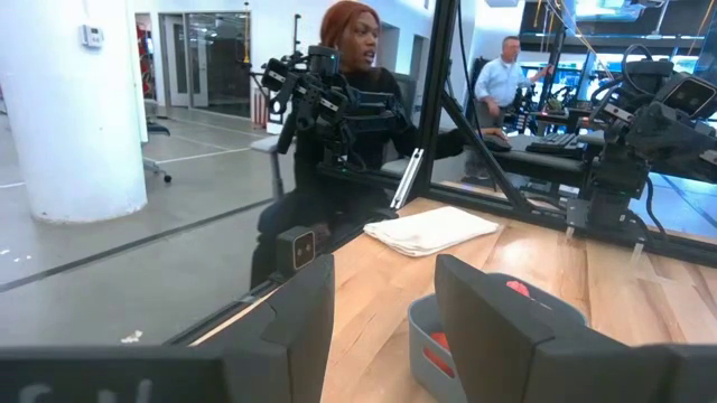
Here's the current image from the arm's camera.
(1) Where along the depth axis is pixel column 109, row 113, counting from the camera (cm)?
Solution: about 228 centimeters
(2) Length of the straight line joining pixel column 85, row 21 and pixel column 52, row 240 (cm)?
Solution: about 129 centimeters
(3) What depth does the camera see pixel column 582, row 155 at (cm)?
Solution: about 107 centimeters
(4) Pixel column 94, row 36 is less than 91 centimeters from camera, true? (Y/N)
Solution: N
